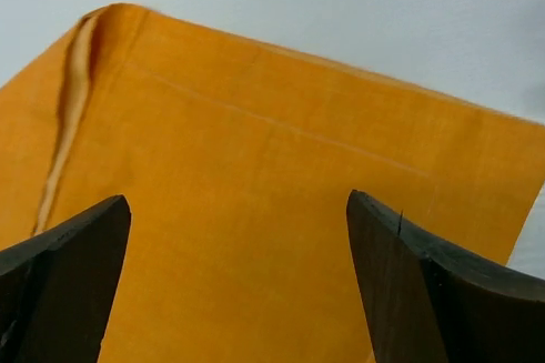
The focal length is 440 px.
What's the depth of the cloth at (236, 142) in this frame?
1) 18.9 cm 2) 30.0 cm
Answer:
2) 30.0 cm
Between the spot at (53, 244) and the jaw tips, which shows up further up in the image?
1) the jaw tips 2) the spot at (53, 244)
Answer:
1) the jaw tips
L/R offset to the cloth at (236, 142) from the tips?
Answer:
left by 0.5 cm
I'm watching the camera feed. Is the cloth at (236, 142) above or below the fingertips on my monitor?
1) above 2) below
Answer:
1) above
